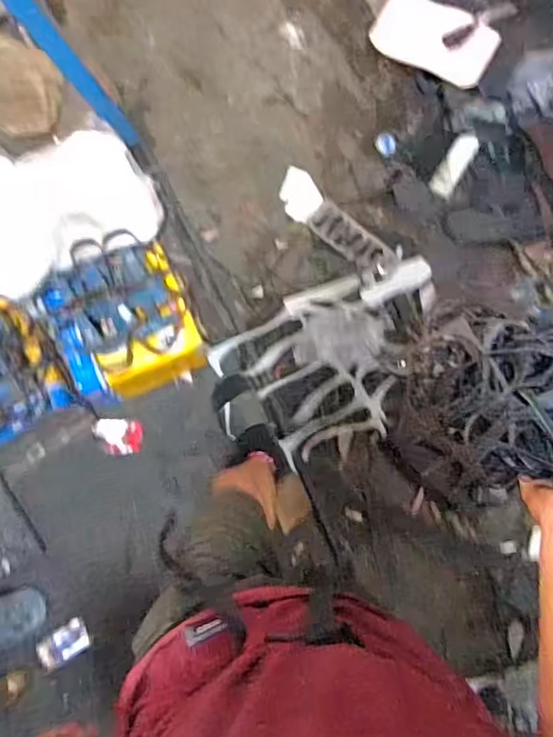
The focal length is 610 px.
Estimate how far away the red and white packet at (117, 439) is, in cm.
138.7
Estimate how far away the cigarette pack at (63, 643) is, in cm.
131.2
